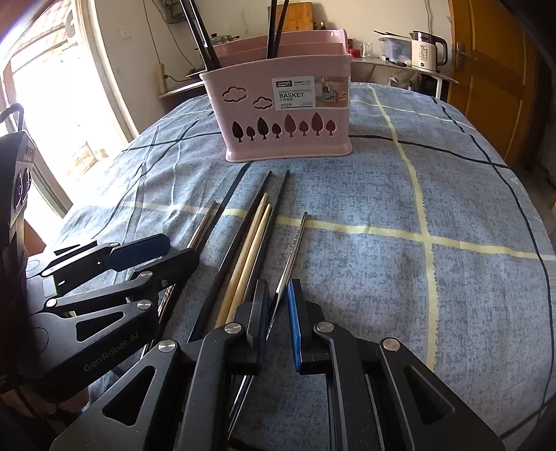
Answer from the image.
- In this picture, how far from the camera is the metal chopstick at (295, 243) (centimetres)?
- 14.7 cm
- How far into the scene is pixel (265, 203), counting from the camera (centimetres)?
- 17.5 cm
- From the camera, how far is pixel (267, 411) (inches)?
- 3.2 in
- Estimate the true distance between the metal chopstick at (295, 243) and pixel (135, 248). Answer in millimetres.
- 120 mm
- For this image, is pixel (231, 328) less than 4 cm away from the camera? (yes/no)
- no
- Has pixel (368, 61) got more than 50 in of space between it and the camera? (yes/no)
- no
